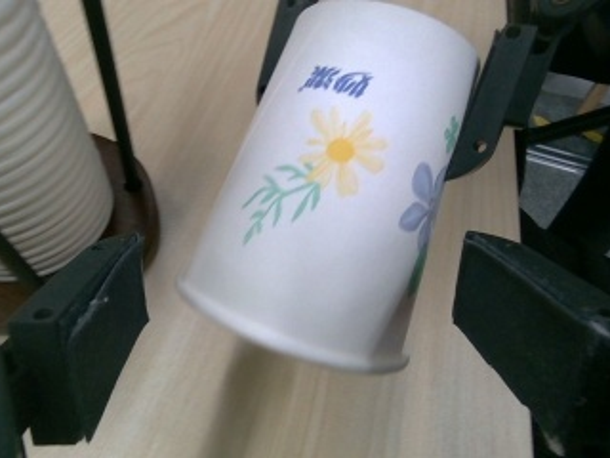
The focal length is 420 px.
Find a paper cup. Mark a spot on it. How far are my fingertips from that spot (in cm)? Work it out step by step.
Where the fingertips would meet: pixel (294, 256), depth ≈ 11.4 cm
Paper cup: pixel (302, 273), depth ≈ 7.8 cm
Forward = object depth − fingertip depth = 7.8 − 11.4 = -3.6 cm
Right of the fingertips ≈ -0.2 cm
Down from the fingertips ≈ 0.1 cm
Straight-line distance = √(forward² + right² + down²) = √((-3.6)² + (-0.2)² + 0.1²) = 3.6 cm
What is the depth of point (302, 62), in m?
0.101
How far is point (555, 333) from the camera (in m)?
0.066
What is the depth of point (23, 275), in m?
0.143
